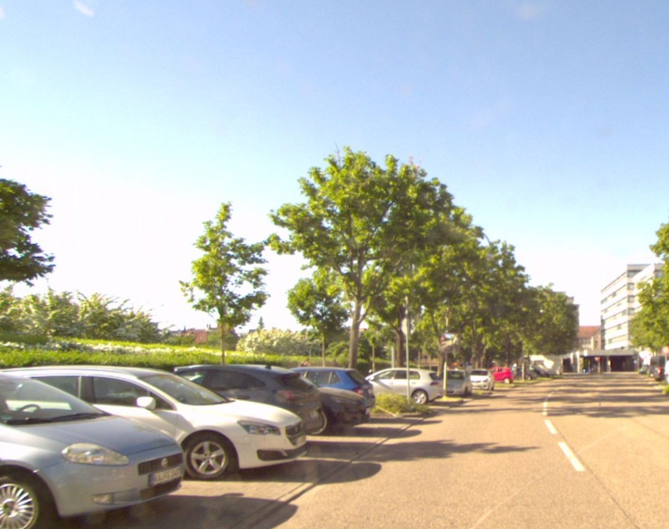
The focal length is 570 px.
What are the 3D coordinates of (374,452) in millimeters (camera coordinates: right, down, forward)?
(774, 3668, 11197)

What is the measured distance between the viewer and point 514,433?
1210 centimetres

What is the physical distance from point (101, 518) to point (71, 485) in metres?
0.41

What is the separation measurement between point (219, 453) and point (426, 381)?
15432 millimetres

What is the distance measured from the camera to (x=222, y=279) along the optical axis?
2051cm

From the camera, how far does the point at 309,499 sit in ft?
24.6

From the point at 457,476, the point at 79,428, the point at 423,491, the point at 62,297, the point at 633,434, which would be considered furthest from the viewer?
the point at 62,297

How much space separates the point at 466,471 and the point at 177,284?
14283 mm

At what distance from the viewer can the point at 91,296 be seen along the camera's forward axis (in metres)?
50.9

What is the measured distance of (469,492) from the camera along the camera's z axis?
6.99 m

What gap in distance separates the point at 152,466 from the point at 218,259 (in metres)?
15.4

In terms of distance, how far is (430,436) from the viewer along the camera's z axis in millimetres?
13064

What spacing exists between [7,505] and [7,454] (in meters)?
0.44

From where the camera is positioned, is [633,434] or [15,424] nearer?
[15,424]

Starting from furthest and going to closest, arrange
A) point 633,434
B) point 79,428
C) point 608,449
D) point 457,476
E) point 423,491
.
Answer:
point 633,434 > point 608,449 > point 457,476 > point 423,491 > point 79,428

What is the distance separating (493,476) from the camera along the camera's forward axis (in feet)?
24.9

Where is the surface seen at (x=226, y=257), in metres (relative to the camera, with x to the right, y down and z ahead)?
(-3.25, -0.11, 21.07)

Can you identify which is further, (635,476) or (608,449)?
(608,449)

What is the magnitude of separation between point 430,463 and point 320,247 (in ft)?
29.2

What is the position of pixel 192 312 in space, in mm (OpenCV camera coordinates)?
(-4359, 1715, 21002)

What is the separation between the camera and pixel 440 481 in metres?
7.76

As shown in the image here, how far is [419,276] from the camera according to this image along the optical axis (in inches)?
1139

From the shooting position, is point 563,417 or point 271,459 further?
point 563,417
